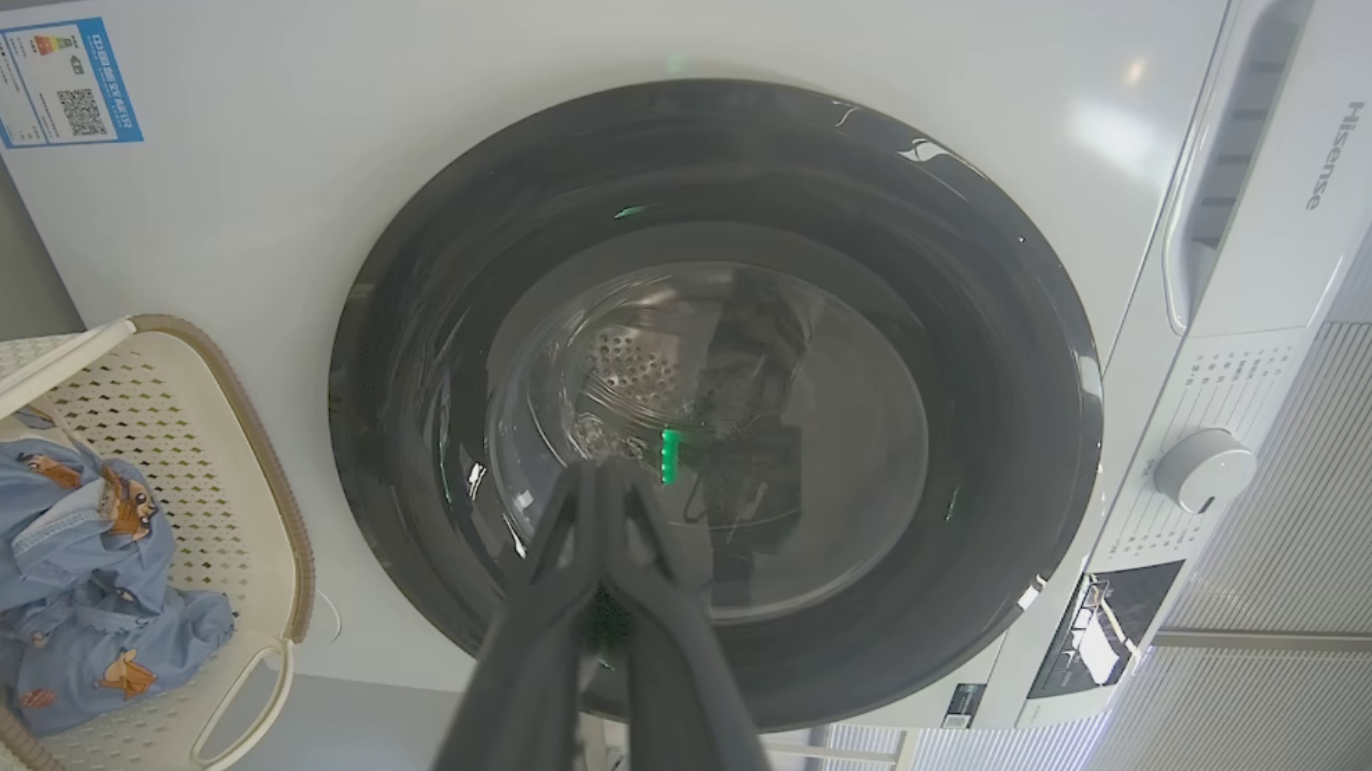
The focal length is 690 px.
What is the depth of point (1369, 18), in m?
0.285
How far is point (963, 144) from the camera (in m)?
0.328
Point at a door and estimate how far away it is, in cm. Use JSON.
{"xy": [423, 429], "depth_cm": 42.1}
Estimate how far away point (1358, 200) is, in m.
0.327
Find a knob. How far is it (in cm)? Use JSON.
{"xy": [1204, 468], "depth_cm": 39.4}
